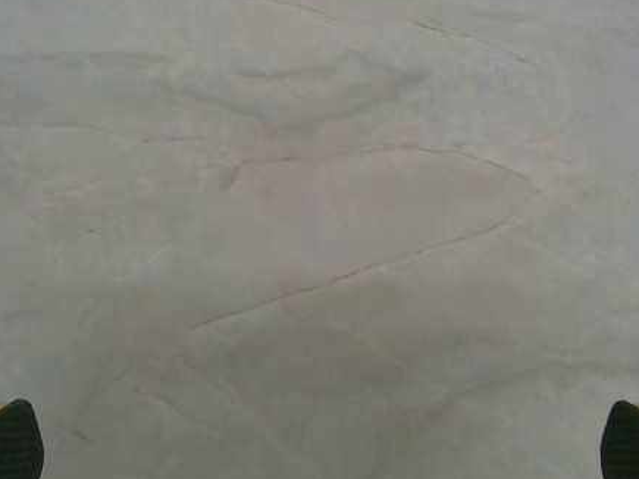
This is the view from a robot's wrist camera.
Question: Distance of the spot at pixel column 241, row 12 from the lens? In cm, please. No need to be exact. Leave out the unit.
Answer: 23

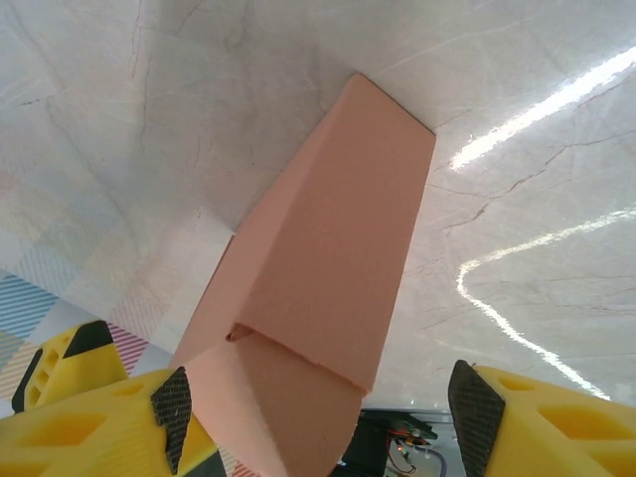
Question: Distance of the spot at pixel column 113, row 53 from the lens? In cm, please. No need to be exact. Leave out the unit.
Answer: 17

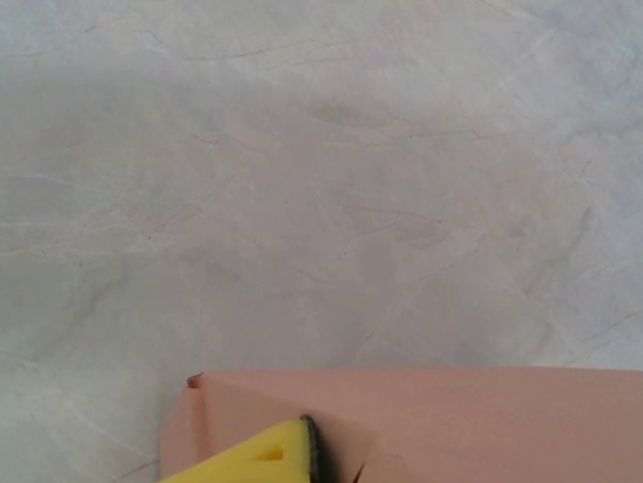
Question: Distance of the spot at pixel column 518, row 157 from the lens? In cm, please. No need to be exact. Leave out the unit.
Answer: 32

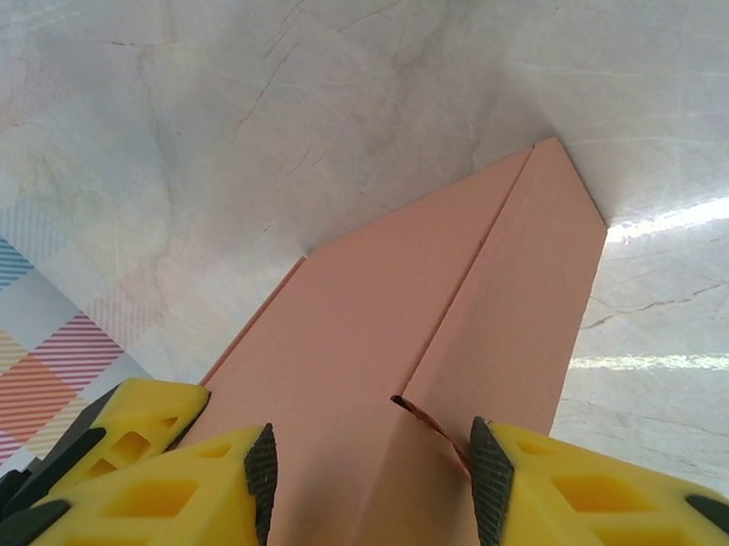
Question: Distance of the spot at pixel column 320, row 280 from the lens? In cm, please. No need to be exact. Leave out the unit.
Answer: 21

